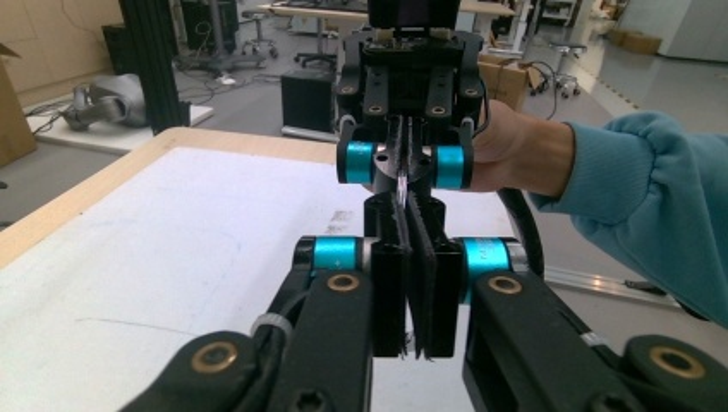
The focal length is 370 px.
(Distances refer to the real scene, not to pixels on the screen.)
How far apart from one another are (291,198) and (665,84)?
4.162m

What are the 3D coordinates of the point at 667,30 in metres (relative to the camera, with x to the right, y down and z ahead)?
(3.162, -1.841, 3.865)

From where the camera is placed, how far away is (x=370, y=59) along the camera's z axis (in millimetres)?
194

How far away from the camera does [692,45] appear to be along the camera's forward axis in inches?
149.72

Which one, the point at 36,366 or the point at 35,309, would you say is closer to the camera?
the point at 36,366

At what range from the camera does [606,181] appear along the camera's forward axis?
25.2cm

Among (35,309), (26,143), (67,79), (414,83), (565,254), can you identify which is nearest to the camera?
(414,83)

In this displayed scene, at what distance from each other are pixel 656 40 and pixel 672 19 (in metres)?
0.208

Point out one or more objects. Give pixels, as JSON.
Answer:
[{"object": "strip", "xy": [400, 184]}]

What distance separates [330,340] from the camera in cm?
5.6

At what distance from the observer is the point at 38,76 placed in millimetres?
2324

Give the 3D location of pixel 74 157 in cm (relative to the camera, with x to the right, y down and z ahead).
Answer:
(-144.5, -24.5, 184.4)

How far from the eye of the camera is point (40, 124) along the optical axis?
2066 mm

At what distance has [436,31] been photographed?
0.203 meters

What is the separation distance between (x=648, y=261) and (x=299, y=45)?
4481 millimetres

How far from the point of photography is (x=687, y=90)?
324.1 cm

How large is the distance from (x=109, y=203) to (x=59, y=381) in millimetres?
241

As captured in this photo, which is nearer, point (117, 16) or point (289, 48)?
point (117, 16)
